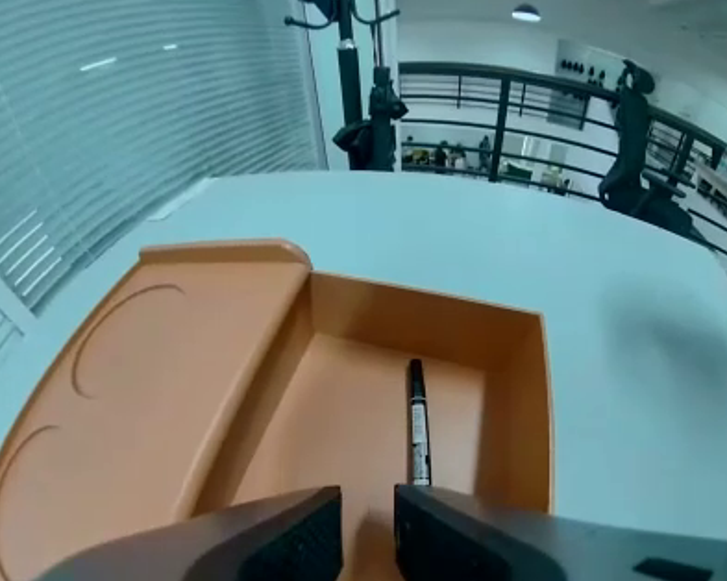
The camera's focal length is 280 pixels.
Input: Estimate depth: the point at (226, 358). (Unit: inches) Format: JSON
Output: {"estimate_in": 4.7}
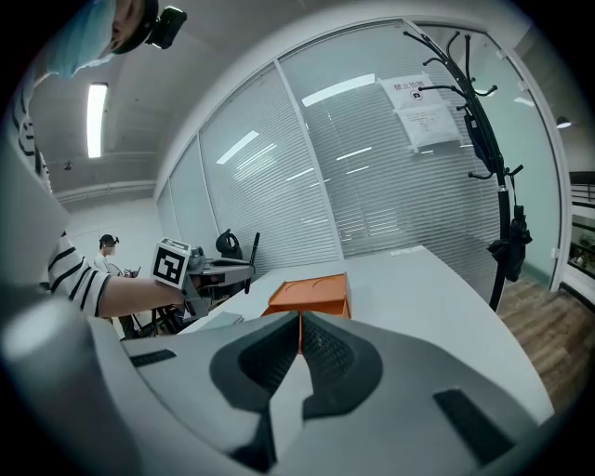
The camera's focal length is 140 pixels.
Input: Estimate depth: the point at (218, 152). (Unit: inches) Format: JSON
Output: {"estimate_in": 42.1}
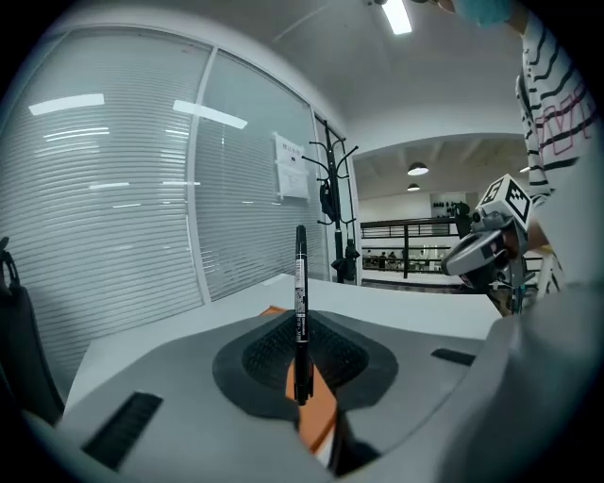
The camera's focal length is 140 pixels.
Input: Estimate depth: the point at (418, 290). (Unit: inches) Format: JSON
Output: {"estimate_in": 68.2}
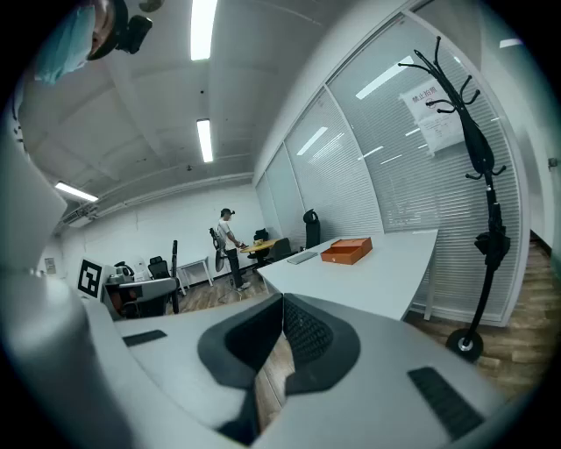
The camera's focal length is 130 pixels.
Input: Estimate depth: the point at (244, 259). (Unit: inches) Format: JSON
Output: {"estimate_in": 148.8}
